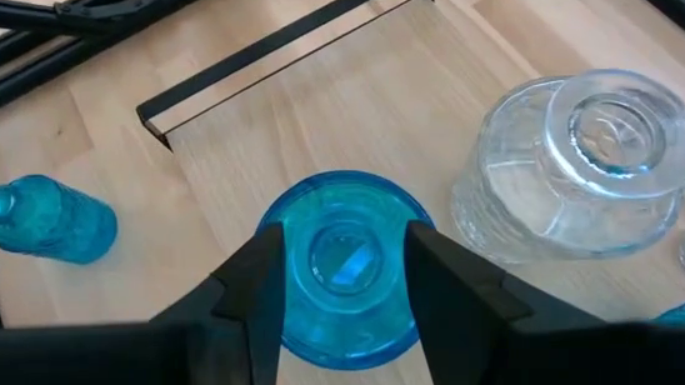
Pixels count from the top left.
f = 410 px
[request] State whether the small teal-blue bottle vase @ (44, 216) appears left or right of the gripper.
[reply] Left
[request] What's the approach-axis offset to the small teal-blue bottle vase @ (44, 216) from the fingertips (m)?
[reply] 0.180 meters
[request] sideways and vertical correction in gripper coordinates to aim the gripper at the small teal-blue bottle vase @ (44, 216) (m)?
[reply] Left: 0.213 meters, then down: 0.086 meters
